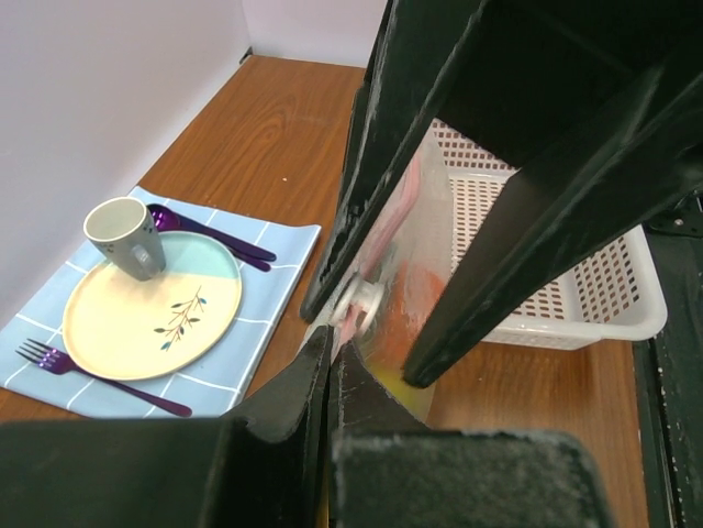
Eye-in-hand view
### the grey cup, width
Give it in centimeters. Roughly is fine. Answer in a sentence.
Width-wise, the grey cup comes in at 7 cm.

### Roughly how far is the pale plate at (130, 329) from the grey cup at (121, 228) in the actual scene (centimeters)? Roughly is fine. Answer in a sentence.
The distance of the pale plate at (130, 329) from the grey cup at (121, 228) is about 12 cm.

### Which one is more distant from the lens: the grey cup or the purple spoon? Answer in a sentence.
Comparing the purple spoon and the grey cup, the more distant object is the purple spoon.

